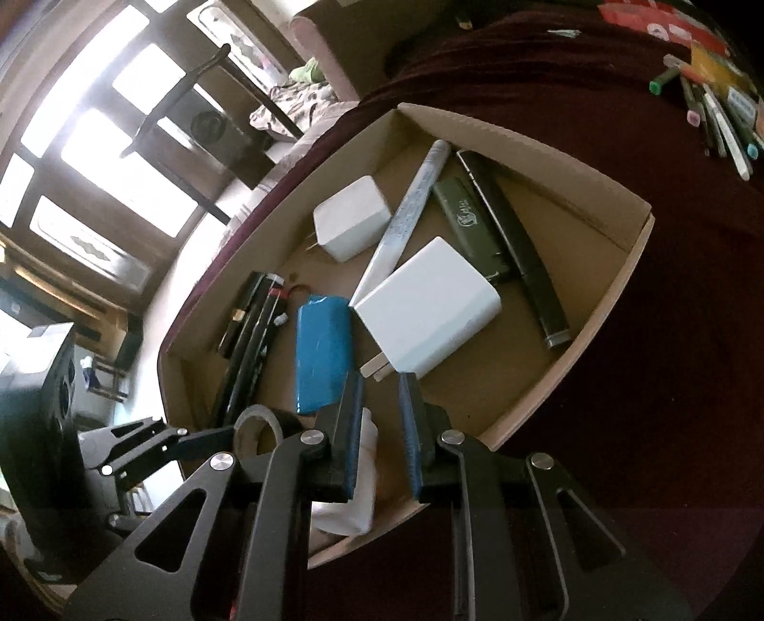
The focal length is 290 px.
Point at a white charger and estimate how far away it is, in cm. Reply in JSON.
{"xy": [436, 300], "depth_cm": 13.0}
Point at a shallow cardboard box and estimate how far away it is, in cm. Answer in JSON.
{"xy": [590, 229], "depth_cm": 13.1}
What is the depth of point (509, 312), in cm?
13.9
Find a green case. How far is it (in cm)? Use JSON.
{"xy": [471, 225], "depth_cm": 15.4}
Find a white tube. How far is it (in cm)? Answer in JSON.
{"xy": [391, 246], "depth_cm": 17.3}
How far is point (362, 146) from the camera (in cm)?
20.9
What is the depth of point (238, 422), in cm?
16.4
